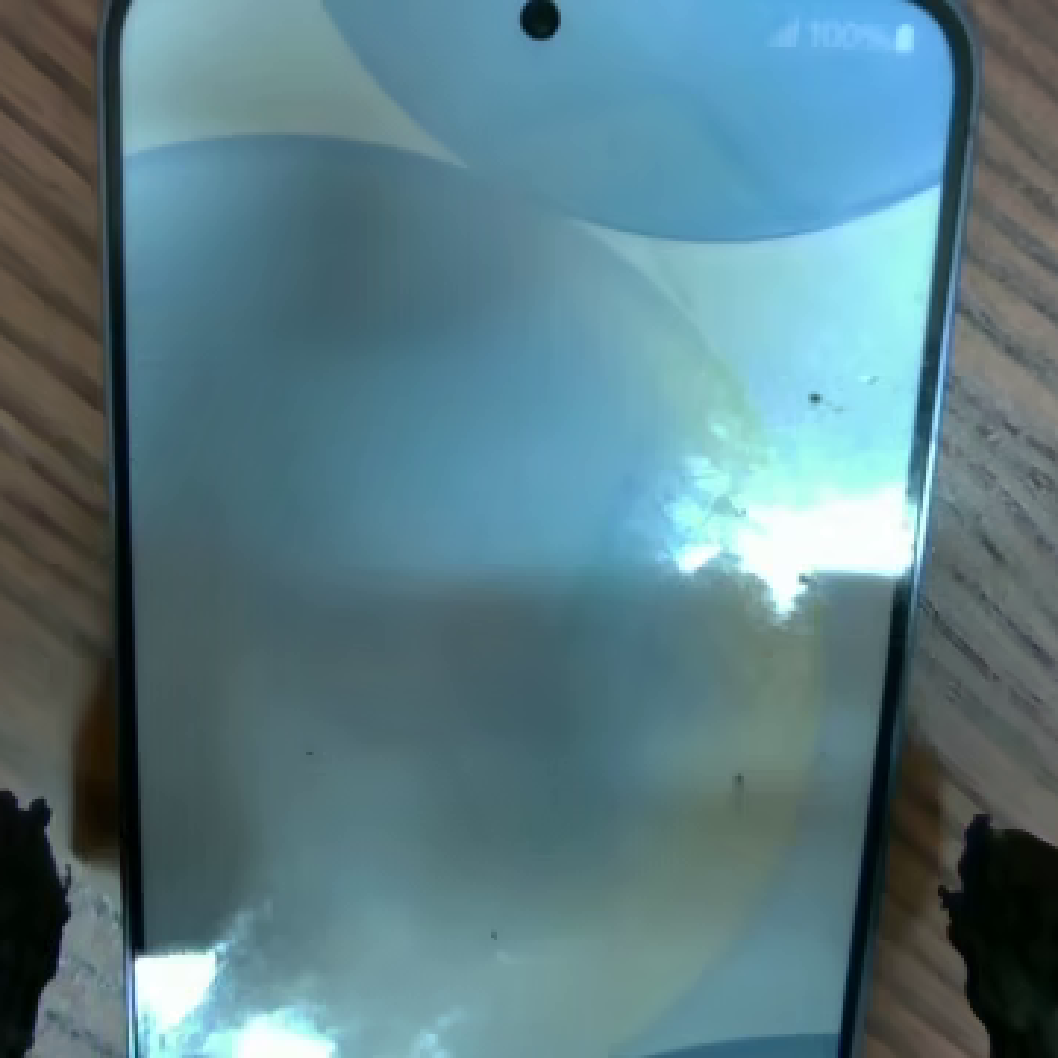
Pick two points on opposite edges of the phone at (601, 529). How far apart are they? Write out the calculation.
Real size ~ 7.8 cm
Edge pixels: (116, 529), (924, 529)
Size in pixels = 924 - 116 = 808 px
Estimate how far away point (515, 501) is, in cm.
9.0
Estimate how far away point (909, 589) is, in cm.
9.7
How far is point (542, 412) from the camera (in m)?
0.09
